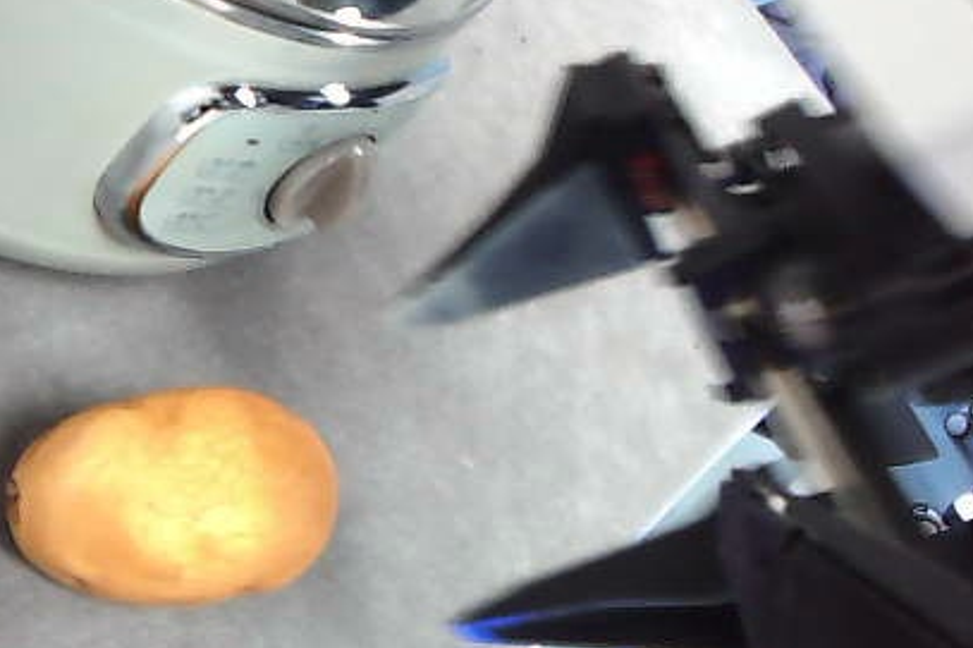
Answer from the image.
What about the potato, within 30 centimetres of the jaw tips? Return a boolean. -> true
